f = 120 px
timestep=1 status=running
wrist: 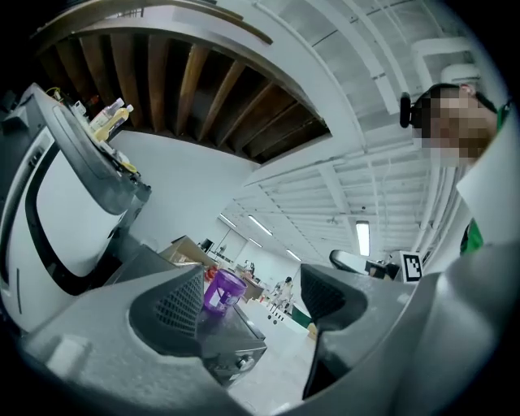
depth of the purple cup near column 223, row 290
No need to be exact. approx. 0.5 meters
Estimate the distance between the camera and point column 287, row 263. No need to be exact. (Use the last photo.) approx. 6.8 meters
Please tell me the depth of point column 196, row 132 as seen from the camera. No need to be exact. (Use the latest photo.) approx. 1.3 meters
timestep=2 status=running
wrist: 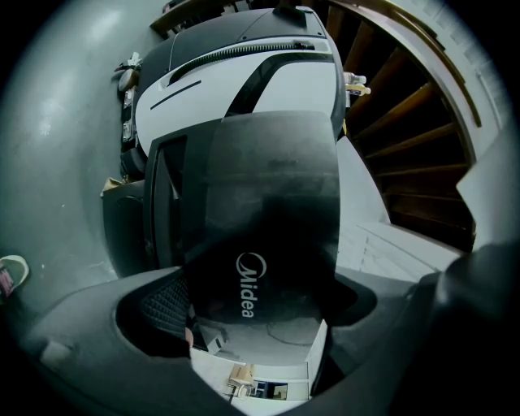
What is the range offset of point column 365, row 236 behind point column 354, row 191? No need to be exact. approx. 0.6 meters
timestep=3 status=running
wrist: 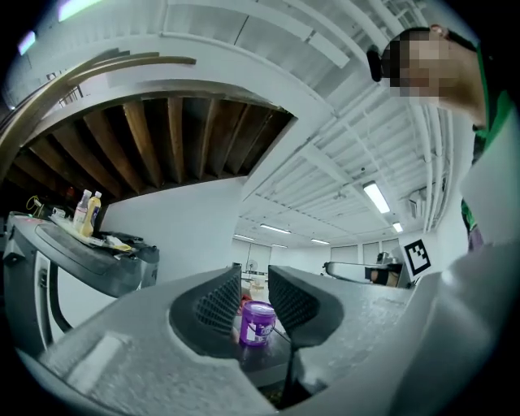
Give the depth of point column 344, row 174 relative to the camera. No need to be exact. approx. 1.6 meters
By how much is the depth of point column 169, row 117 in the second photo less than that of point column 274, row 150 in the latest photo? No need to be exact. 1.0 meters
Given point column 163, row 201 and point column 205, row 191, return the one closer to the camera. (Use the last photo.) point column 163, row 201
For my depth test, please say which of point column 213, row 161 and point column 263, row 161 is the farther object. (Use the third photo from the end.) point column 263, row 161
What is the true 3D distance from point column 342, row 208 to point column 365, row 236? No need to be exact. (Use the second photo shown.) approx. 1.3 meters
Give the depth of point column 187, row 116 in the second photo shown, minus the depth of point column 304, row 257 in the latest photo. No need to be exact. -6.2 meters
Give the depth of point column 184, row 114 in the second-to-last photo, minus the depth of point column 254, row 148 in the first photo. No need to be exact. -1.4 meters
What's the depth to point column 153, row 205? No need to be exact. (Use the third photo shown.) approx. 1.3 meters
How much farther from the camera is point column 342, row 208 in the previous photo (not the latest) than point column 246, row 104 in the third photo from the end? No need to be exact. 0.6 meters
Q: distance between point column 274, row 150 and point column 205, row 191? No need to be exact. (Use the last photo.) approx. 1.1 meters
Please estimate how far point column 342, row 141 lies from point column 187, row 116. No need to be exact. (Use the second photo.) approx. 1.8 meters
